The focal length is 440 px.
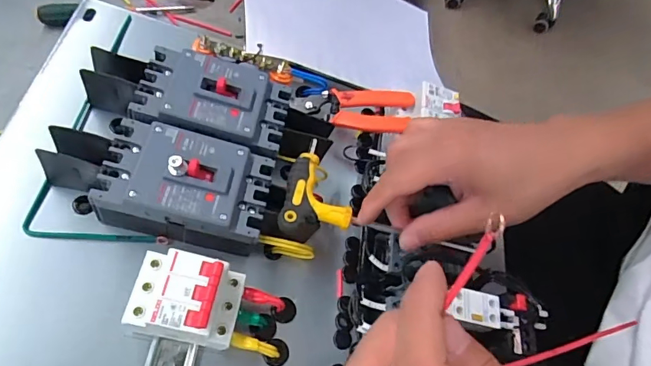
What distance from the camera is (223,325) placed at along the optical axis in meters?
0.326

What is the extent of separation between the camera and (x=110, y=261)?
1.200 ft

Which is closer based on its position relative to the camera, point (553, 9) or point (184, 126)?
point (184, 126)

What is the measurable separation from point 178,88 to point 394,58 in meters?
0.417

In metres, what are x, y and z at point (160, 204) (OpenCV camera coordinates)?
(-0.126, 0.017, 0.333)

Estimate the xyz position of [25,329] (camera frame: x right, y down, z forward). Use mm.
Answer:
(-228, 112, 330)

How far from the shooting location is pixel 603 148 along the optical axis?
315mm

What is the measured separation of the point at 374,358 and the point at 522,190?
0.582 feet

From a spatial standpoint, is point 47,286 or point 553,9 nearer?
point 47,286

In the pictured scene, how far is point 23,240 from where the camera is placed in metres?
0.348

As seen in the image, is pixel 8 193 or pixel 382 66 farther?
pixel 382 66

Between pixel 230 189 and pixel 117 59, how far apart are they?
163mm

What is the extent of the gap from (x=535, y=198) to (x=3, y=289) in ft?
1.314

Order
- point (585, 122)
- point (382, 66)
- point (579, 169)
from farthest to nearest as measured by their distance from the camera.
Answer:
point (382, 66) → point (585, 122) → point (579, 169)

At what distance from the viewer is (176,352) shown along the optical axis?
0.347 m

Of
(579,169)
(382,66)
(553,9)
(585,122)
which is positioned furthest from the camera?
(553,9)

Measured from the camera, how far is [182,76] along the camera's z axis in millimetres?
389

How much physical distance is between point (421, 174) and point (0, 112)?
476mm

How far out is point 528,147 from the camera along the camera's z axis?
1.022 ft

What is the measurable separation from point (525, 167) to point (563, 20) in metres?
1.435

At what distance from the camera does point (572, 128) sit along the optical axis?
33.0 cm

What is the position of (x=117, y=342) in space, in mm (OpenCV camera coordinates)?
(-165, 127, 347)

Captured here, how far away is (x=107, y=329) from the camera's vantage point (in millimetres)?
349
